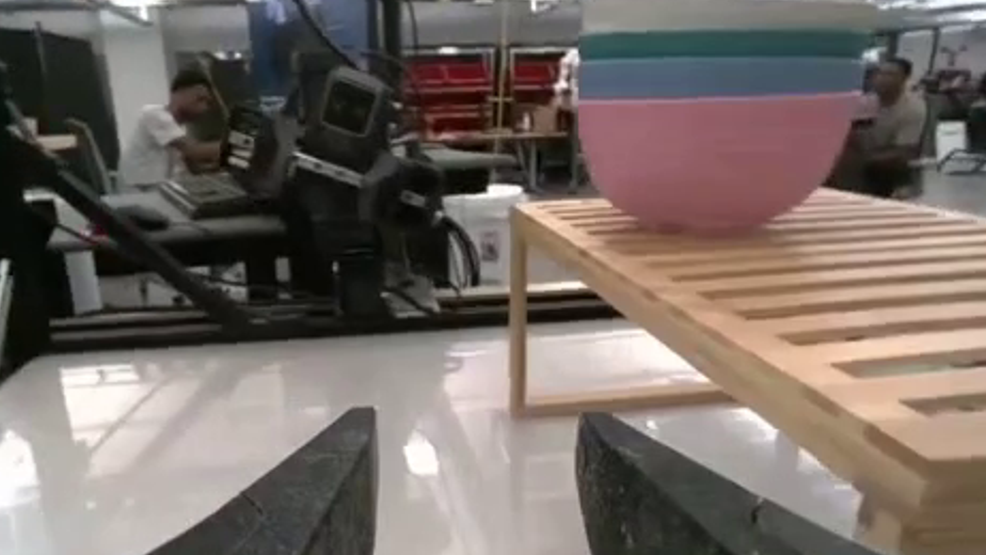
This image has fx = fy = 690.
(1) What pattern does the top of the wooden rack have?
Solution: It has parallel wooden slats with gaps between them.
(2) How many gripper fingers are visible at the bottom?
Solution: Two gripper fingers are visible at the bottom.
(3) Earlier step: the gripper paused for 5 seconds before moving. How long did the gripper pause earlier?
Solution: The gripper paused for 5 seconds.
(4) Please estimate how far the pink bowl at <707, 156> lies ahead of the gripper tips along its pointing axis. Report lengths in centimeters. Just the number.
Solution: 25.8
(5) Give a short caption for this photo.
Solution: Robot gripper facing a wooden rack
(6) For alignment with the pink bowl at <707, 156>, what lateral step should the arm take? Report lengths in centimeters. Just the number. Positive means right.
Solution: 13.6
